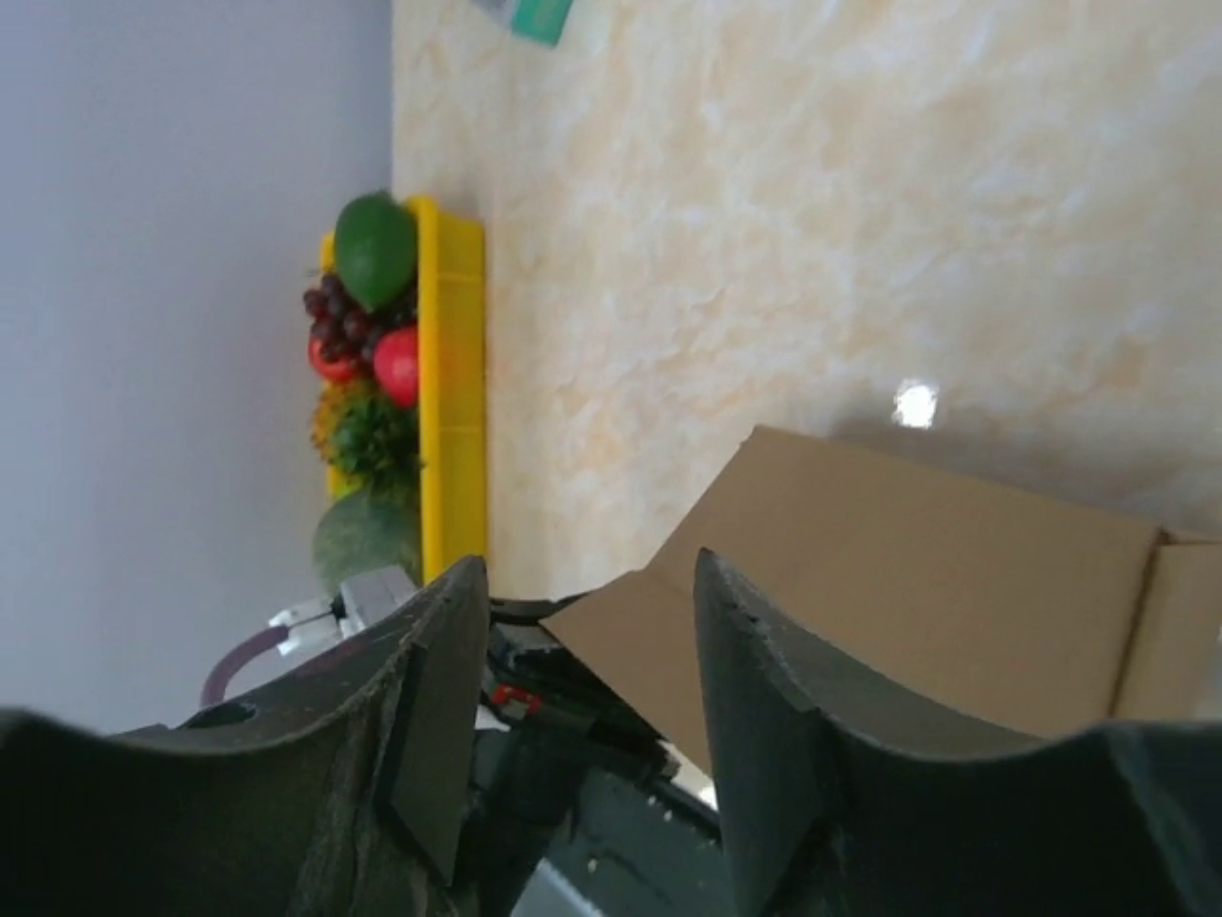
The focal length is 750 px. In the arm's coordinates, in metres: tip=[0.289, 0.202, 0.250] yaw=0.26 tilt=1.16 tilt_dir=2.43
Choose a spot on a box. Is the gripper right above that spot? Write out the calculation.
Box: at (1045, 616)
Going straight down, the gripper lands at: (978, 522)
Gap right in the picture ≈ 0.029 m
Gap up in the picture ≈ -0.024 m
Picture right, in the arm's axes = (cos(yaw), sin(yaw)) = (cos(0.26), sin(0.26)) = (0.966, 0.257)
Picture up, in the arm's axes = (-sin(yaw), cos(yaw)) = (-0.257, 0.966)
Move = gap right * picture right + gap up * picture up = 0.029 * (0.966, 0.257) + (-0.024) * (-0.257, 0.966) = (0.034, -0.016) m
New position = tip + move = (0.289, 0.202) + (0.034, -0.016) = (0.323, 0.186) m
Distance to move = sqrt(0.034^2 + (-0.016)^2) = 0.038 m
Lined up (within 0.02 m)? 0.038 >= 0.02, so no
